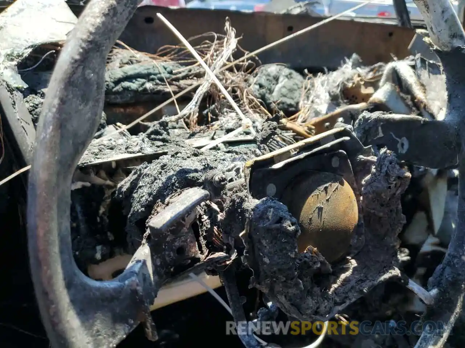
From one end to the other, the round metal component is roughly 7.5 centimetres.
